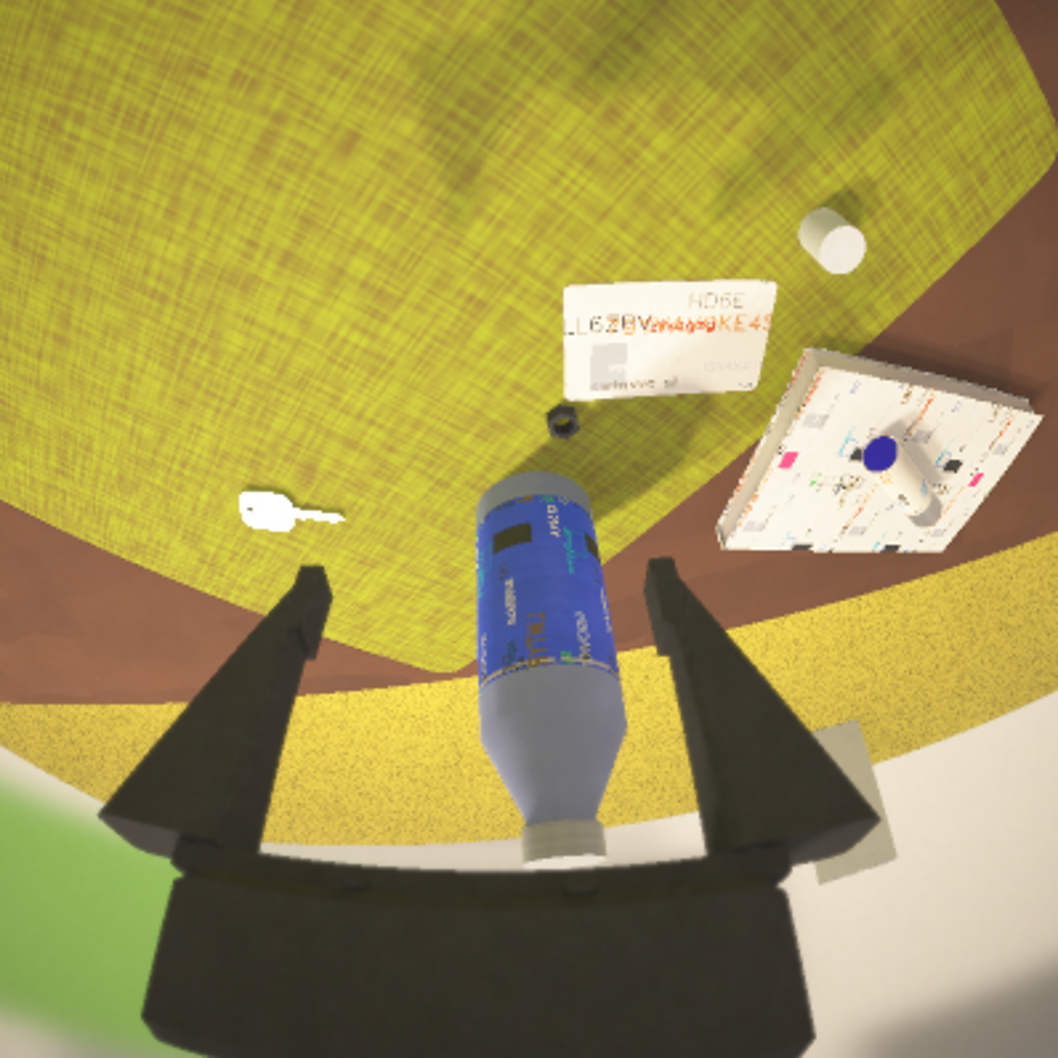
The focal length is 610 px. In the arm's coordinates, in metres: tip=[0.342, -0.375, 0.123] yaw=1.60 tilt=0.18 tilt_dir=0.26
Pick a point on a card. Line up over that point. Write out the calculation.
Card: at (665, 336)
Going straight down, the gripper lands at: (480, 333)
Offset right in the image ≈ 0.073 m
Offset up in the image ≈ -0.004 m
Image right, in the arm's axes = (cos(yaw), sin(yaw)) = (cos(1.60), sin(1.60)) = (-0.029, 1.000)
Image up, in the arm's axes = (-sin(yaw), cos(yaw)) = (-1.000, -0.029)
Move = offset right × image right + offset up × image up = 0.073 × (-0.029, 1.000) + (-0.004) × (-1.000, -0.029) = (0.002, 0.073) m
Target = tip + move = (0.342, -0.375) + (0.002, 0.073) = (0.344, -0.302) m
Distance to move = √(0.002² + 0.073²) = 0.073 m
Lined up before moving (within 0.02 m)? 0.073 ≥ 0.02, so no
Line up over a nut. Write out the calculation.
Nut: at (562, 416)
Going straight down, the gripper lands at: (480, 333)
Offset right in the image ≈ 0.031 m
Offset up in the image ≈ -0.038 m
Image right, in the arm's axes = (cos(yaw), sin(yaw)) = (cos(1.60), sin(1.60)) = (-0.029, 1.000)
Image up, in the arm's axes = (-sin(yaw), cos(yaw)) = (-1.000, -0.029)
Move = offset right × image right + offset up × image up = 0.031 × (-0.029, 1.000) + (-0.038) × (-1.000, -0.029) = (0.037, 0.032) m
Target = tip + move = (0.342, -0.375) + (0.037, 0.032) = (0.379, -0.343) m
Distance to move = √(0.037² + 0.032²) = 0.049 m
Lined up before moving (within 0.02 m)? 0.049 ≥ 0.02, so no
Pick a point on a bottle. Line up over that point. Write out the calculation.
Bottle: at (546, 665)
Going straight down, the gripper lands at: (480, 333)
Offset right in the image ≈ 0.017 m
Offset up in the image ≈ -0.077 m
Image right, in the arm's axes = (cos(yaw), sin(yaw)) = (cos(1.60), sin(1.60)) = (-0.029, 1.000)
Image up, in the arm's axes = (-sin(yaw), cos(yaw)) = (-1.000, -0.029)
Move = offset right × image right + offset up × image up = 0.017 × (-0.029, 1.000) + (-0.077) × (-1.000, -0.029) = (0.077, 0.019) m
Target = tip + move = (0.342, -0.375) + (0.077, 0.019) = (0.419, -0.356) m
Distance to move = √(0.077² + 0.019²) = 0.079 m
Lined up before moving (within 0.02 m)? 0.079 ≥ 0.02, so no
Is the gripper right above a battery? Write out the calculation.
Battery: at (902, 479)
Going straight down, the gripper lands at: (480, 333)
Offset right in the image ≈ 0.193 m
Offset up in the image ≈ -0.059 m
Image right, in the arm's axes = (cos(yaw), sin(yaw)) = (cos(1.60), sin(1.60)) = (-0.029, 1.000)
Image up, in the arm's axes = (-sin(yaw), cos(yaw)) = (-1.000, -0.029)
Move = offset right × image right + offset up × image up = 0.193 × (-0.029, 1.000) + (-0.059) × (-1.000, -0.029) = (0.053, 0.195) m
Target = tip + move = (0.342, -0.375) + (0.053, 0.195) = (0.395, -0.180) m
Distance to move = √(0.053² + 0.195²) = 0.202 m
Lined up (within 0.02 m)? 0.202 ≥ 0.02, so no
